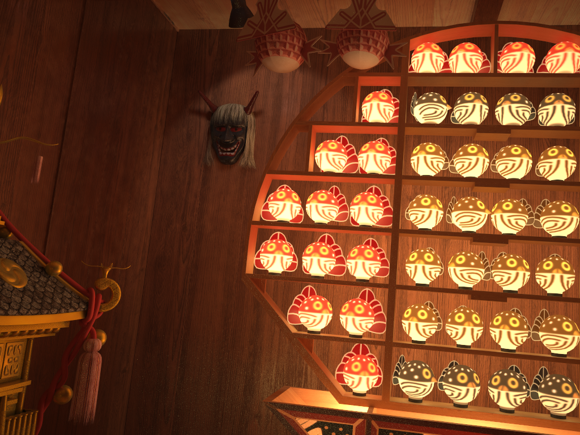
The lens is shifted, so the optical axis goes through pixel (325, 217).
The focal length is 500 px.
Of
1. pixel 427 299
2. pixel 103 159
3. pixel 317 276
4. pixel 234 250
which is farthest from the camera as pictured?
pixel 234 250

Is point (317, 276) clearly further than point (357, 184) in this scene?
No

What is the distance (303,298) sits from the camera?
2.11 m

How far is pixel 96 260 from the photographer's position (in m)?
2.35

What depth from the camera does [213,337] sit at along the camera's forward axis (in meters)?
2.68

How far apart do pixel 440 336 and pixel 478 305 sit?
0.24 meters

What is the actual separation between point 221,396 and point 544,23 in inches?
103

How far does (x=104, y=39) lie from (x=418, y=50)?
1.44 m

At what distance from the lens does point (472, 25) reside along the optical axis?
208cm

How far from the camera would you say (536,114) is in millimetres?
2602

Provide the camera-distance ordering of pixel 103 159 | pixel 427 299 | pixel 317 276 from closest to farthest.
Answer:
pixel 317 276
pixel 103 159
pixel 427 299

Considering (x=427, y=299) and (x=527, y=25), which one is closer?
(x=527, y=25)

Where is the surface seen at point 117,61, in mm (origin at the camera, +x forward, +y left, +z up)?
(2438, 1010, 760)

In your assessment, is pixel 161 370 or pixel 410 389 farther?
pixel 161 370

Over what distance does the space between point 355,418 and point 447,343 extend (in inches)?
34.2

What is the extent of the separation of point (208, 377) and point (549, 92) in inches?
91.8

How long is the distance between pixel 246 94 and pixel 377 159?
3.84 feet

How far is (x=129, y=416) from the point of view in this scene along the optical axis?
2.68m

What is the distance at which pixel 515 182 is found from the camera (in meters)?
1.95

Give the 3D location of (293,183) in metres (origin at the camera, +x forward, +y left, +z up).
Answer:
(2.75, 0.18, 0.19)

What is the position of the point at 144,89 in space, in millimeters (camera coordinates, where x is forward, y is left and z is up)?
(2694, 970, 687)

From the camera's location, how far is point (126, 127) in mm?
2540

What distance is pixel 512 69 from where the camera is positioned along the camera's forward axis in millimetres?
2052
